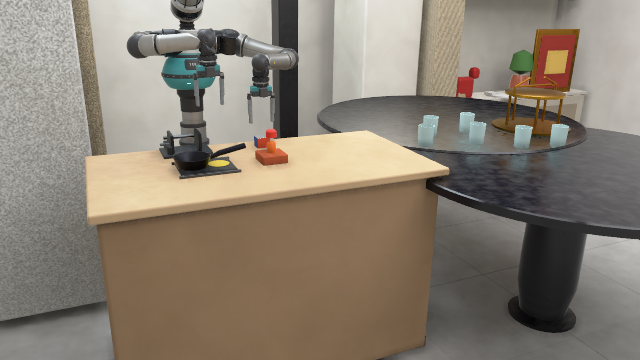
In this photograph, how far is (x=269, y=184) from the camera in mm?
1720

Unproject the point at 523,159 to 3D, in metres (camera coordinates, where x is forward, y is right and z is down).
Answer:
(2.182, 0.858, -0.086)

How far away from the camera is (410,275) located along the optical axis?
203.2 centimetres

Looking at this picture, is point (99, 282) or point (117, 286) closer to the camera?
point (117, 286)

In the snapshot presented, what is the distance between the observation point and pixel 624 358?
214.1cm

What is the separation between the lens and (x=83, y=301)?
7.723 ft

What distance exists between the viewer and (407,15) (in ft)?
11.759

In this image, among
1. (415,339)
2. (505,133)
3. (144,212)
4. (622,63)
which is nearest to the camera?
(144,212)

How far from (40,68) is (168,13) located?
70.28 inches

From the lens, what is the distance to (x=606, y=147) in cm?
238.6

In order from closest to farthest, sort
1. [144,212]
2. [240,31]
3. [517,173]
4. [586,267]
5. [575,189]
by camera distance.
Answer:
1. [144,212]
2. [575,189]
3. [517,173]
4. [586,267]
5. [240,31]

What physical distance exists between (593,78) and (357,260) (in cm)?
390.7

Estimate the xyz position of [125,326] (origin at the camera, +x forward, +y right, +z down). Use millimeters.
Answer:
(1612, -606, 456)

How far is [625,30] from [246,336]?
4282 millimetres

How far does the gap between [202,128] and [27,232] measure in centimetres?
85.0

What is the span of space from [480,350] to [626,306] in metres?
0.884

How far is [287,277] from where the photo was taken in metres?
1.801

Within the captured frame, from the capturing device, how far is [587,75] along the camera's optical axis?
15.770 feet

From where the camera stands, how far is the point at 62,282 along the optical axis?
2289 mm

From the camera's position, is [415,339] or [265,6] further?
[265,6]

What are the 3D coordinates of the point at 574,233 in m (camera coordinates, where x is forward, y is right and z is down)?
(2.172, 1.068, 0.224)

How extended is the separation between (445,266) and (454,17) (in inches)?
69.31

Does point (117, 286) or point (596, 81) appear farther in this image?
point (596, 81)
